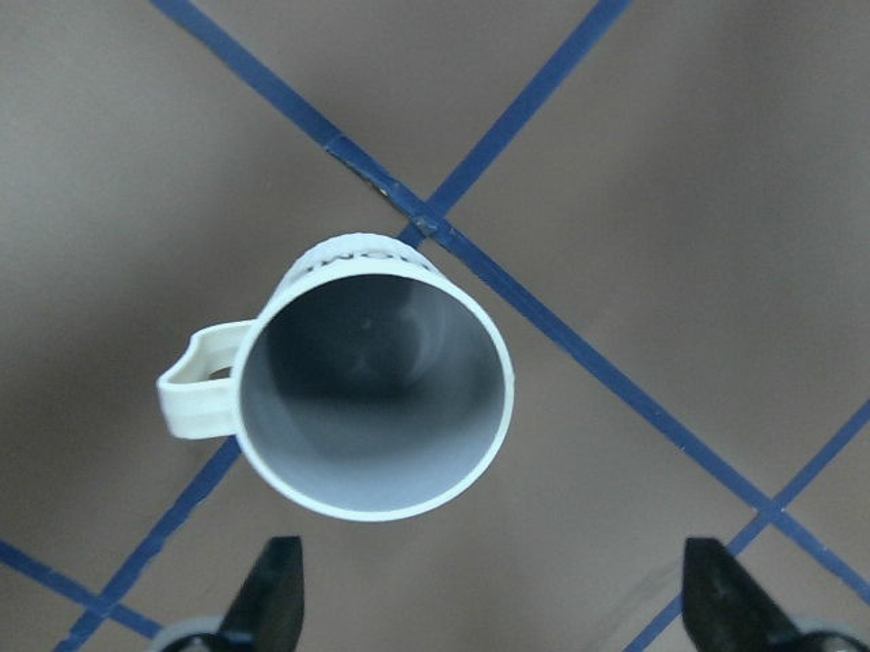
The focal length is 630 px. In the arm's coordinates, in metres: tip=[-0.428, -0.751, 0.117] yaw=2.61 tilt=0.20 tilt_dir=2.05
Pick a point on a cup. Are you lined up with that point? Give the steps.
Cup: pixel (363, 397)
Spot straight below the gripper: (455, 478)
Error right in the image ≈ -0.025 m
Error up in the image ≈ 0.001 m
Image right, in the arm's axes = (cos(yaw), sin(yaw)) = (cos(2.61), sin(2.61)) = (-0.862, 0.507)
Image up, in the arm's axes = (-sin(yaw), cos(yaw)) = (-0.507, -0.862)
Move = error right × image right + error up × image up = -0.025 × (-0.862, 0.507) + 0.001 × (-0.507, -0.862) = (0.021, -0.014) m
Target = tip + move = (-0.428, -0.751) + (0.021, -0.014) = (-0.407, -0.765) m
Length of the move = √(0.021² + (-0.014)²) = 0.025 m
Lined up (within 0.02 m)? 0.025 ≥ 0.02, so no
